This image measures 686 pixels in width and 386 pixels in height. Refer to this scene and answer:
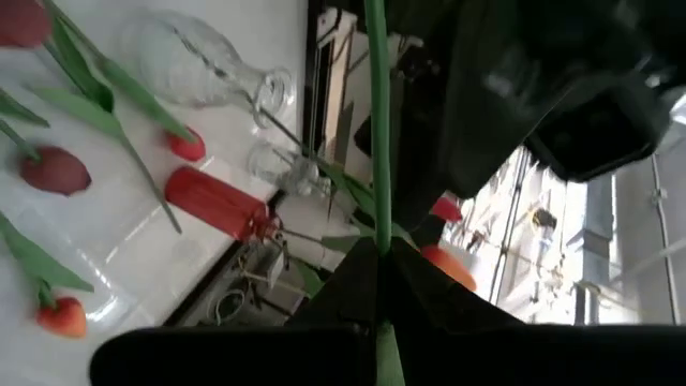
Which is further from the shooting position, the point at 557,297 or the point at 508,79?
the point at 557,297

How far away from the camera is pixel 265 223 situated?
394 millimetres

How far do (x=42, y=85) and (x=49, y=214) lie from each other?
110 mm

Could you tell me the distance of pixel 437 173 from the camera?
0.105 meters

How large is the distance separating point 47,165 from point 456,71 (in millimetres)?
295

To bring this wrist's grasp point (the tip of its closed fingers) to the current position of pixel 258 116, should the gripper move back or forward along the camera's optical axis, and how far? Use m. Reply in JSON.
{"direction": "forward", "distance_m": 0.159}

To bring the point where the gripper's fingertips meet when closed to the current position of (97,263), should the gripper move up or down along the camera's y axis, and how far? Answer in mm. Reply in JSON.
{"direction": "down", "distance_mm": 52}

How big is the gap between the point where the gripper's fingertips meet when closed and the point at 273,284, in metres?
3.359

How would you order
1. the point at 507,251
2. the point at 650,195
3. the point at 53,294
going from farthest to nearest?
the point at 507,251, the point at 650,195, the point at 53,294

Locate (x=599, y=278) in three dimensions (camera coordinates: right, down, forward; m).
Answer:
(2.377, 0.784, 3.238)

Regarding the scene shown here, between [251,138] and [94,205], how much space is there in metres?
0.254

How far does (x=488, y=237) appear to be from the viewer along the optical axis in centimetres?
449.5

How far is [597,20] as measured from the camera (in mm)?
110

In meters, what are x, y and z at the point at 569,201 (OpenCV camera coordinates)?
(2.562, 0.067, 3.974)

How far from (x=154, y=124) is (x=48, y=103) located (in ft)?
0.335

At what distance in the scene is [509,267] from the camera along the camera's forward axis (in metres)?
4.064

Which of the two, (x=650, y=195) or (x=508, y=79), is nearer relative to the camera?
(x=508, y=79)

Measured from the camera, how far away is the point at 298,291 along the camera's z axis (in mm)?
3367

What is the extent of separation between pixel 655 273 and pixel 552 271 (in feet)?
2.825

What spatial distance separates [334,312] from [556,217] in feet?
15.035

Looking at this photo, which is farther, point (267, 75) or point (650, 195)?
point (650, 195)

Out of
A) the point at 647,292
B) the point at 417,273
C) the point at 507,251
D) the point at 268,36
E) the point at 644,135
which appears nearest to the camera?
the point at 417,273

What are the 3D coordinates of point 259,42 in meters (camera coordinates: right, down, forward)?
(-0.117, -0.203, 0.457)

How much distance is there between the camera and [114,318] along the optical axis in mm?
417

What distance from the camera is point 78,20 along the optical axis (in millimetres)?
248

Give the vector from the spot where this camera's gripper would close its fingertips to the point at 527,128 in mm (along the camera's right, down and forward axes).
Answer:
(48, -40, 3)

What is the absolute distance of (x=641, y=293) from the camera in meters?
2.861
